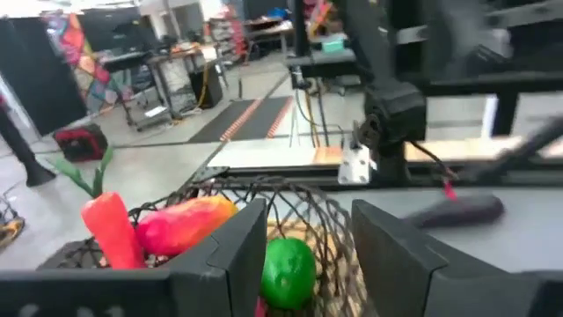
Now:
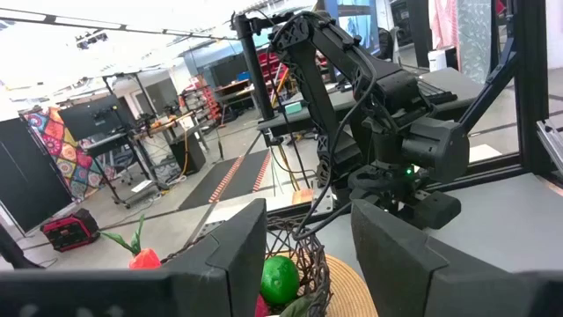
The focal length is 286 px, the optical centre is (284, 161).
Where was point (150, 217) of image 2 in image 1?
[160, 145]
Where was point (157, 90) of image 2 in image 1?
[184, 13]
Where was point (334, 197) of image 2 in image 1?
[373, 166]
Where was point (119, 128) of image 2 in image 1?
[139, 46]
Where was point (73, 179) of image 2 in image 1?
[90, 92]
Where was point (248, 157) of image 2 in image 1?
[267, 101]
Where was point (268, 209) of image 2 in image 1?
[284, 163]
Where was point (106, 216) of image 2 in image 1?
[117, 135]
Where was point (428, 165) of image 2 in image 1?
moved
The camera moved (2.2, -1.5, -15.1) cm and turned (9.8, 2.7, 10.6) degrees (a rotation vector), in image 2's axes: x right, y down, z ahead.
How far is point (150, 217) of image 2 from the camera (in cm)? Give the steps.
Same point in image 1: (160, 145)
Lens distortion: small
Corrected for the turn = (160, 145) rotated by (-9.8, -2.7, -10.6) degrees = (146, 219)
Disparity in x = 146 − 150 = -4 px, too small to triangulate
Depth by eye ≈ 322.8 cm
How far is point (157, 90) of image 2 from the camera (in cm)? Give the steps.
Same point in image 1: (184, 13)
Lens distortion: small
Corrected for the turn = (184, 13) rotated by (-9.8, -2.7, -10.6) degrees = (155, 89)
Disparity in x = 155 − 157 = -2 px, too small to triangulate
Depth by eye ≈ 465.7 cm
